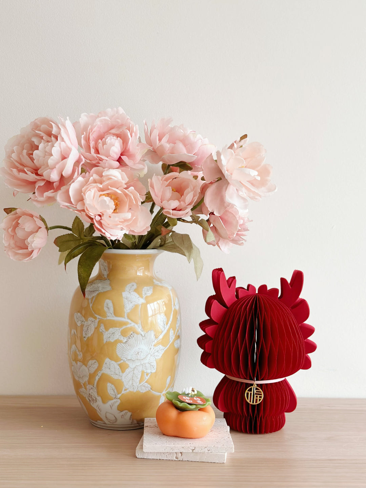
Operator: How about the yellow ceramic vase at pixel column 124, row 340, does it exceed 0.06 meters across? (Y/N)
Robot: Y
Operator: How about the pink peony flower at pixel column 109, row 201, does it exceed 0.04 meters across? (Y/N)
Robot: Y
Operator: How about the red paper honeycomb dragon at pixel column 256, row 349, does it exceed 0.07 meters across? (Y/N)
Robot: Y
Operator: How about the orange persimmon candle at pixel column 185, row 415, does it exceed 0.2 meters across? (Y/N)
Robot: N
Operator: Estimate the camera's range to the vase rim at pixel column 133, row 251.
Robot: approx. 808 millimeters
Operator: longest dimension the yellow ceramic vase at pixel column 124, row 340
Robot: approx. 218 millimeters
